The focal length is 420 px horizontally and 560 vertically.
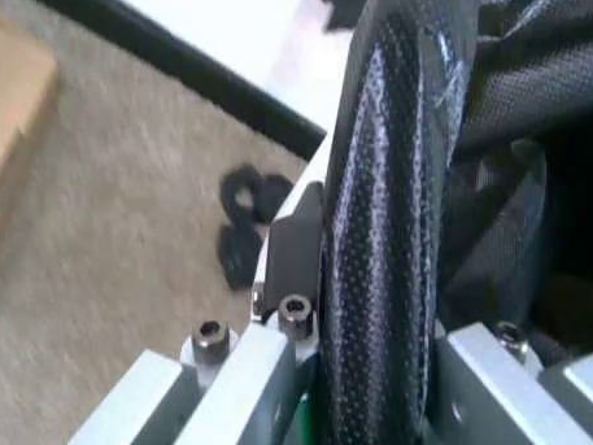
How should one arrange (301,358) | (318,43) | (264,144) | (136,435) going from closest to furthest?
(136,435), (301,358), (318,43), (264,144)

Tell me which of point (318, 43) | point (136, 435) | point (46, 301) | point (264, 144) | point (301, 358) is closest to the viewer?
point (136, 435)

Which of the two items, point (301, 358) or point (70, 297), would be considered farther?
point (70, 297)

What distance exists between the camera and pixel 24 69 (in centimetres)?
37.0

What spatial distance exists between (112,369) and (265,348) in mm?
365

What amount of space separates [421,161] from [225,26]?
1.354ft

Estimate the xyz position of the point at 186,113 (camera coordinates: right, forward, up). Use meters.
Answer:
(-0.134, 0.508, 0.100)

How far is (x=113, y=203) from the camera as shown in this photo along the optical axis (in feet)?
1.433

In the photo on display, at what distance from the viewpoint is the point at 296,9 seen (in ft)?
1.413

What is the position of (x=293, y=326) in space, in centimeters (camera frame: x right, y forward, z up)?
(-0.1, 9.4, -1.7)

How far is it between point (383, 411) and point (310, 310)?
0.88 inches

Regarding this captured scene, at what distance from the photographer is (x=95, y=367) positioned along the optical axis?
38.9 centimetres

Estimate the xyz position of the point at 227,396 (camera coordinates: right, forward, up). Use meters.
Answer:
(-0.012, 0.073, -0.023)

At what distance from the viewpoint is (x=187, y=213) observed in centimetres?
47.7

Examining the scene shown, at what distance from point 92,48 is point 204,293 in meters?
0.244

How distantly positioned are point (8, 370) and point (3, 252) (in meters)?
0.079

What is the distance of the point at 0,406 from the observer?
34.5 cm

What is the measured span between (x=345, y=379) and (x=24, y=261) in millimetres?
392

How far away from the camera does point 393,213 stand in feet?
0.277

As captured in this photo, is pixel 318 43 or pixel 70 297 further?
pixel 318 43

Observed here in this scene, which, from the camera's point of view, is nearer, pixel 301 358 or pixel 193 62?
pixel 301 358

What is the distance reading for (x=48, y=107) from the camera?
401 millimetres

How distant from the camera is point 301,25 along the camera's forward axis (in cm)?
44.4
